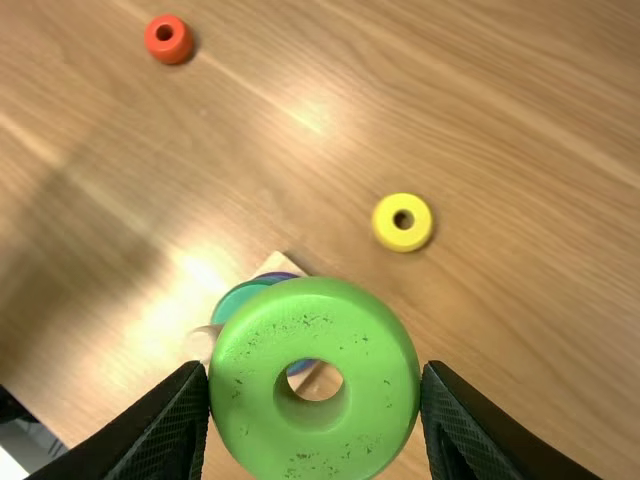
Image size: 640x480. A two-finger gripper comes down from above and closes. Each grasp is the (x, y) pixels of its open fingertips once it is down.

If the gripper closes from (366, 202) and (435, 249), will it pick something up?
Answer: Yes

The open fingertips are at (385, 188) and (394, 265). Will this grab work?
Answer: Yes

